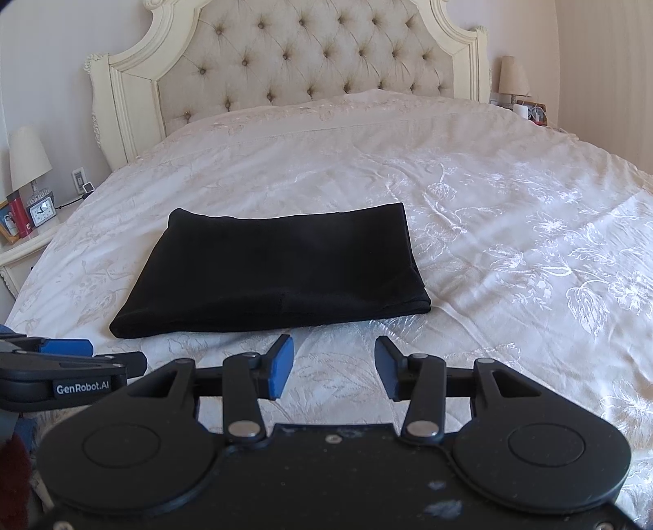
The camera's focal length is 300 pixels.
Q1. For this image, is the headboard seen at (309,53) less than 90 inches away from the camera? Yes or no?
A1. yes

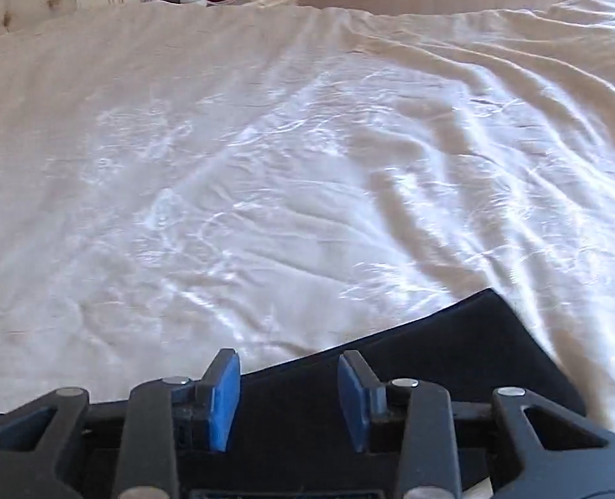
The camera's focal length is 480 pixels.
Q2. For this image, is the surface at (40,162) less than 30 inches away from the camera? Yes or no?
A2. yes

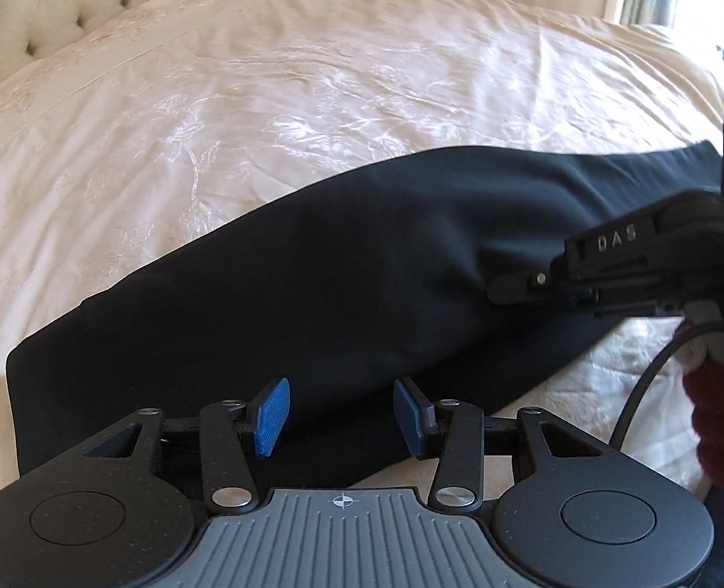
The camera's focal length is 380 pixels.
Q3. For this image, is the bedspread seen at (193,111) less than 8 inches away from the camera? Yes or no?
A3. no

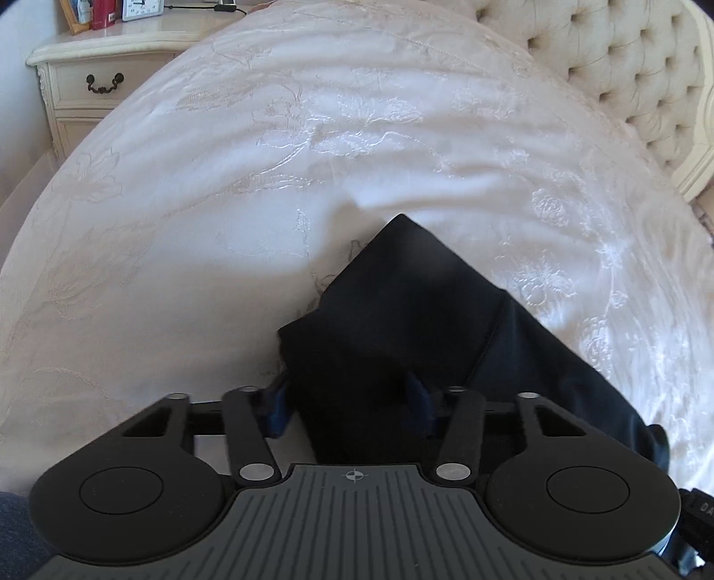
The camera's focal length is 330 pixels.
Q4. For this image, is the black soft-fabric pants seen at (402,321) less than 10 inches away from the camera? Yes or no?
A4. yes

